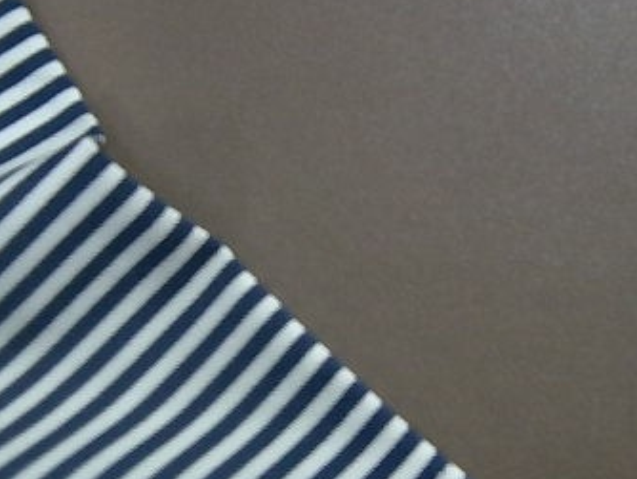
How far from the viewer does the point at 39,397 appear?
0.167 m

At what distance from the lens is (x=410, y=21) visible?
16.6 centimetres

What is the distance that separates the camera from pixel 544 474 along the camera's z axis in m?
0.157

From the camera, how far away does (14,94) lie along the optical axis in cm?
17.2

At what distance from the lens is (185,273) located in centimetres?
16.5

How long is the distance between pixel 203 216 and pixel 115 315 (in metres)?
0.024

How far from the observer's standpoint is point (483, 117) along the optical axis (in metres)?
0.163

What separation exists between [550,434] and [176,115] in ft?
0.298

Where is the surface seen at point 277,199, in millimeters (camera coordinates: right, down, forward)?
(-8, -8, 166)

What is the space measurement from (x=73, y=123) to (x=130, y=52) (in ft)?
0.057

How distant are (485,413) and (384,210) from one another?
0.041 metres

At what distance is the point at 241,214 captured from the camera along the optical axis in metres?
0.167

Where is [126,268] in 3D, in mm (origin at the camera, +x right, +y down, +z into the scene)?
(-35, 5, 166)

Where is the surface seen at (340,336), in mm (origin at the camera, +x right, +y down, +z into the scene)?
(4, 18, 163)

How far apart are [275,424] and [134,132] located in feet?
0.199

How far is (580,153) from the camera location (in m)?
0.160

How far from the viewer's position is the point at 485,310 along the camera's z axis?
16.0cm

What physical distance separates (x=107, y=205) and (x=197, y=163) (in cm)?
1.8
